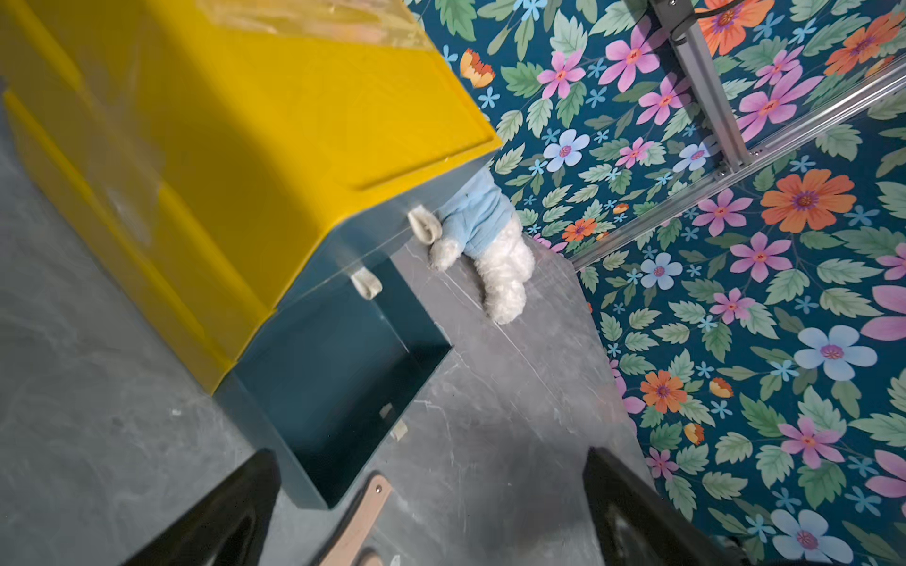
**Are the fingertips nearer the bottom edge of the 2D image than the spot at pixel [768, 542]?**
No.

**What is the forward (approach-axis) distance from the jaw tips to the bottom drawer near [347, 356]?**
Still 20.3 cm.

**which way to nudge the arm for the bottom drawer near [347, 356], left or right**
Left, judging by the image.

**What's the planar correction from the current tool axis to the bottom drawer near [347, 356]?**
Move the gripper 9.5 cm left and 12.5 cm down.

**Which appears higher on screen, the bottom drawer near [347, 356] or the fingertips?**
In the camera image, the bottom drawer near [347, 356] appears higher than the fingertips.

